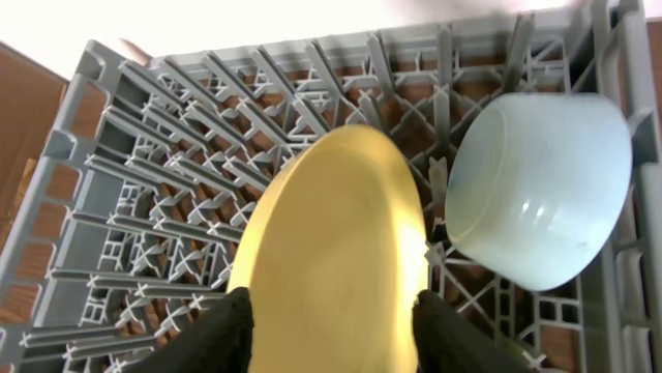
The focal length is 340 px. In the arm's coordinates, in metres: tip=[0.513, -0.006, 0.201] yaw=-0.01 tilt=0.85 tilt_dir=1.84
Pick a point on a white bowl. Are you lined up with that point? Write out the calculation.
White bowl: at (539, 180)
Where the gripper would land, going straight down: (392, 308)
Error right in the image: about 0.080 m
Error up in the image: about 0.057 m
Image right, in the arm's axes = (cos(yaw), sin(yaw)) = (cos(-0.01), sin(-0.01)) = (1.000, -0.010)
Image up, in the arm's axes = (-sin(yaw), cos(yaw)) = (0.010, 1.000)
Move = error right * image right + error up * image up = 0.080 * (1.000, -0.010) + 0.057 * (0.010, 1.000) = (0.081, 0.056) m
Target = tip + move = (0.513, -0.006) + (0.081, 0.056) = (0.594, 0.050) m
Distance to move = sqrt(0.081^2 + 0.056^2) = 0.098 m
Lined up (within 0.02 m)? 0.098 >= 0.02, so no
